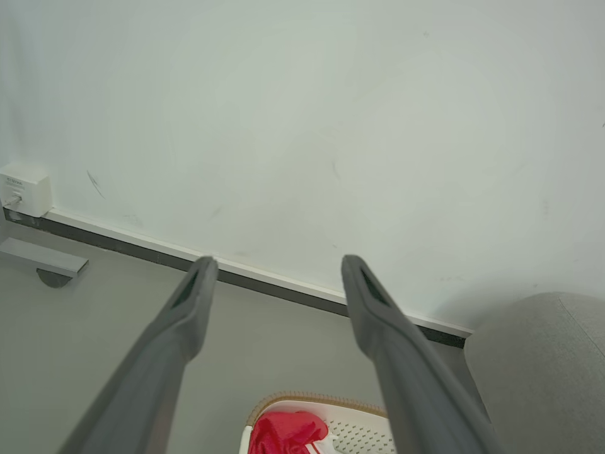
point 388,231 or point 372,53 nearer to camera point 372,53
Of point 566,430 and point 372,285, which one is farther from the camera? point 566,430
camera to point 26,139 distance pls
(in cm) Roughly is fine. Leave out the unit. 57
what's the real distance point 566,430 to point 590,192
(in cm) Roughly is fine. Leave out the unit. 44
What's the distance to point 140,132 from the camera position? (in cm) Roughly is fine. Leave out the unit. 57
distance from camera to point 590,192? (in cm) Roughly is fine. Leave out the unit. 63
How far is point 140,132 from point 372,285? (in cm) Roughly is fine. Leave out the unit. 61
